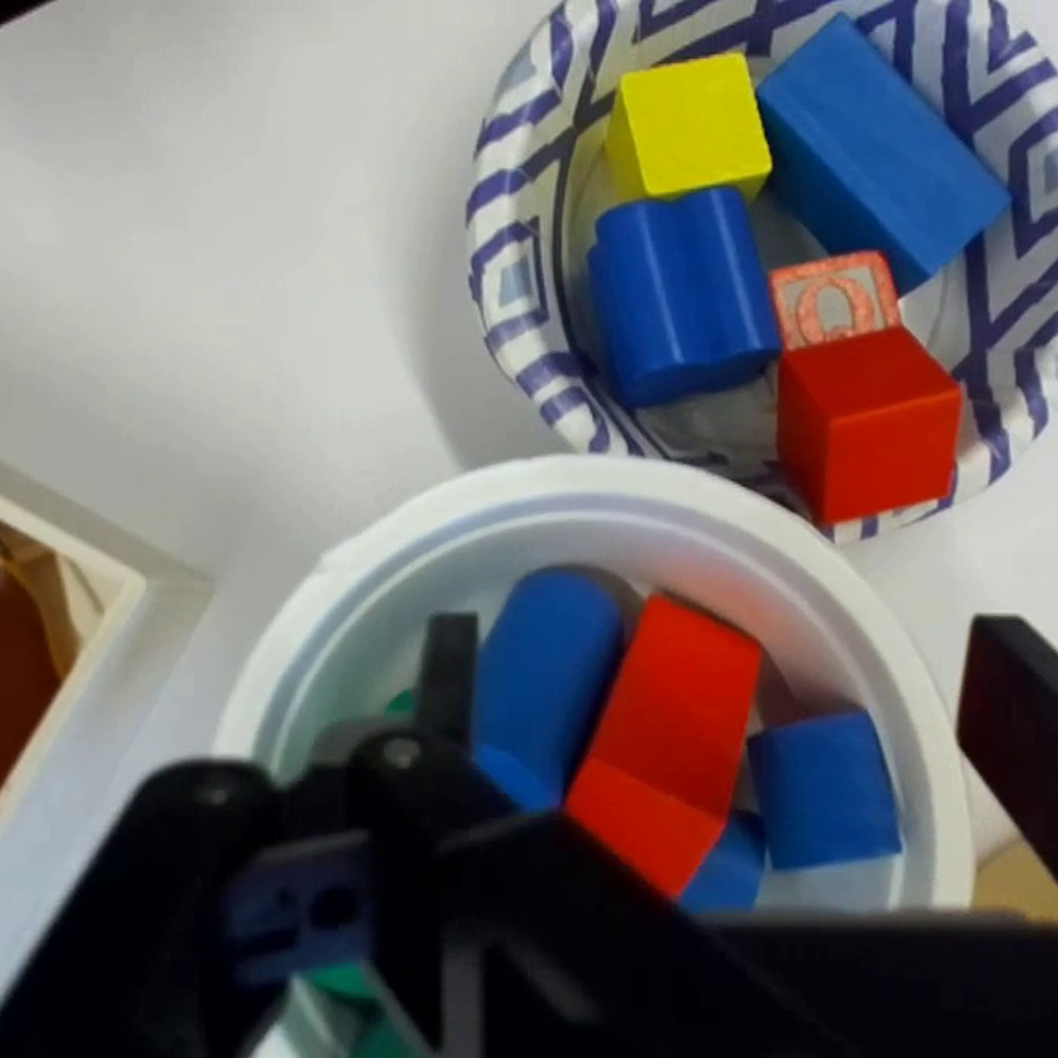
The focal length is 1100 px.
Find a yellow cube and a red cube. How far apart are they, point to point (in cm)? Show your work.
Yellow cube: pixel (689, 131), depth ≈ 25.3 cm
Red cube: pixel (866, 430), depth ≈ 23.0 cm
Gap across the image ≈ 7.9 cm
Depth gap = 25.3 - 23.0 = 2.3 cm
Distance = sqrt(gap across the image^2 + depth gap^2) = sqrt(7.9^2 + 2.3^2) = 8.2 cm
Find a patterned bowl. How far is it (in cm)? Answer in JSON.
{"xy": [1054, 169], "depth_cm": 26.3}
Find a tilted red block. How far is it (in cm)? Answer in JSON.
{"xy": [680, 705], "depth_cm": 21.6}
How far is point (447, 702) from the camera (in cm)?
13.5
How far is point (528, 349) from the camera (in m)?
0.25
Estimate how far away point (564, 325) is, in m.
0.27
